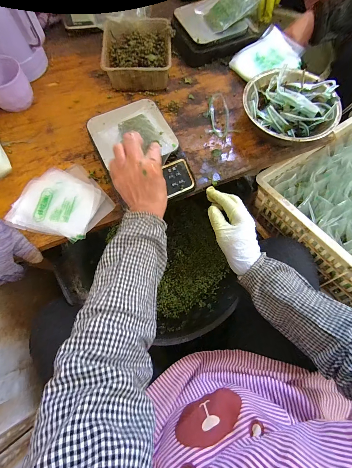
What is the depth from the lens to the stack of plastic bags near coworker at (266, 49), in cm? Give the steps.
Edges: (243, 80), (292, 40)
True size parallel to the image plane ≈ 15.3 cm
Apparent size = √((292 − 243)² + (80 − 40)²) = 63 px
Focal length ≈ 230 px
Depth = focal length × true size / apparent size = 230 × 15.3 / 63 = 55.9 cm
